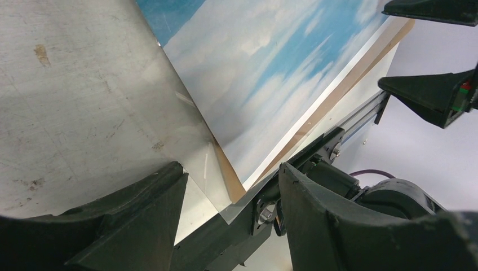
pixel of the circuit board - not found
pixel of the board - [228, 180]
